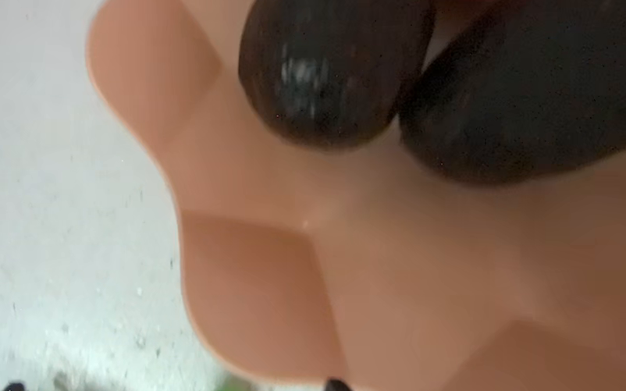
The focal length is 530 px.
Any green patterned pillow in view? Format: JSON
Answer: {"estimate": false}
What's the range from the camera to the fruit bowl at (256,294)? [m] Format: JSON
Answer: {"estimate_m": 0.174}
Along the viewing direction, how far away is pixel (329,264)? [m] Format: JSON
Answer: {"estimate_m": 0.194}
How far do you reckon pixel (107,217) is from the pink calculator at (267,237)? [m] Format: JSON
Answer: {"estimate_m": null}
